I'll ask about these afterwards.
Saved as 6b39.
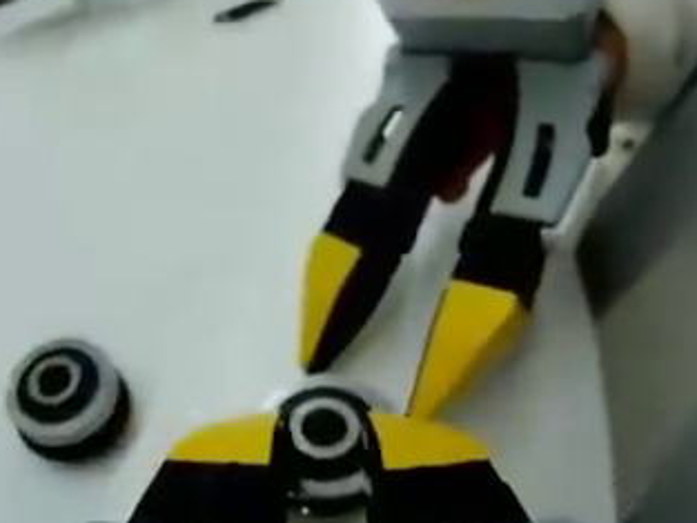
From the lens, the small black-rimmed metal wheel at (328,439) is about 12.6 cm away.
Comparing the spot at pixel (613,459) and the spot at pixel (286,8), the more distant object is the spot at pixel (286,8).
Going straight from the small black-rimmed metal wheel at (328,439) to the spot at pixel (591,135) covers 12.3 cm.
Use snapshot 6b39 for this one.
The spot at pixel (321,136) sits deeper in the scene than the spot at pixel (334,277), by 13.5 cm.
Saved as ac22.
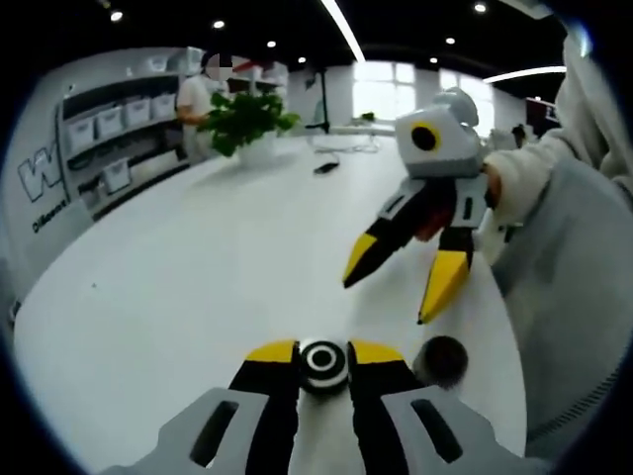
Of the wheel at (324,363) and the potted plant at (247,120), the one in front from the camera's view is the wheel.
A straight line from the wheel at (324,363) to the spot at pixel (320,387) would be 1.7 cm long.
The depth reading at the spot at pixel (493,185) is 14.7 cm.
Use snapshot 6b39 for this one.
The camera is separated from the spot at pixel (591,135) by 13.5 cm.
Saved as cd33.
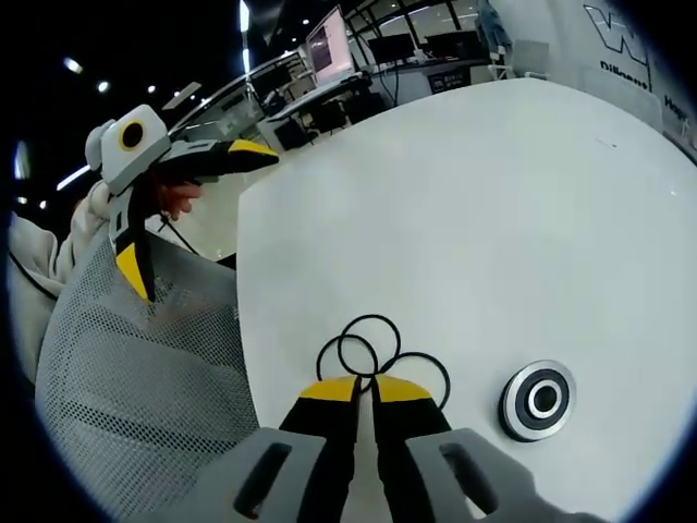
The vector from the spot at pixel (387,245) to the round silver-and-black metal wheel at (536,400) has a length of 15.8 cm.
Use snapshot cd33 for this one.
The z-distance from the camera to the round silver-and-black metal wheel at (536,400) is 7.0 cm.
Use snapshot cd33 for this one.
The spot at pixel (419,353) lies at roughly 12.7 cm from the camera.
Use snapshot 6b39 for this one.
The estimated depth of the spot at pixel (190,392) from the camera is 15.5 cm.
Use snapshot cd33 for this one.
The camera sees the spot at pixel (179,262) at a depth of 20.5 cm.
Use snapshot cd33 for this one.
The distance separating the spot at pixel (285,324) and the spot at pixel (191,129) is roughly 616.8 cm.
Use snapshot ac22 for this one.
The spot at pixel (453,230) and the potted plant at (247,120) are 65.7 cm apart.
